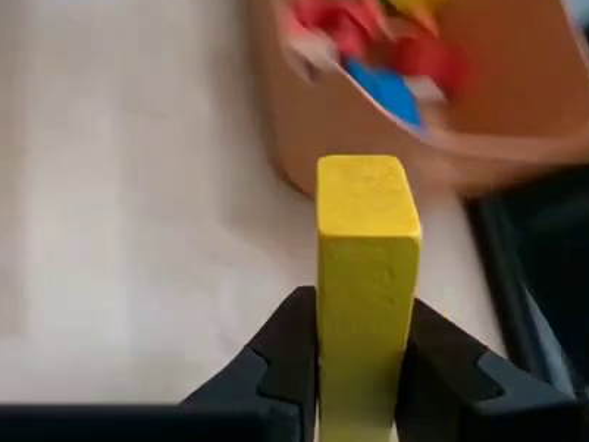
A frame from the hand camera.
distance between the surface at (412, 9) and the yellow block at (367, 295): 0.354 metres
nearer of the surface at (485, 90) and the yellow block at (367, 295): the yellow block at (367, 295)
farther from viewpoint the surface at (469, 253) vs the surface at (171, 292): the surface at (469, 253)
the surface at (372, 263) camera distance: 0.070 metres
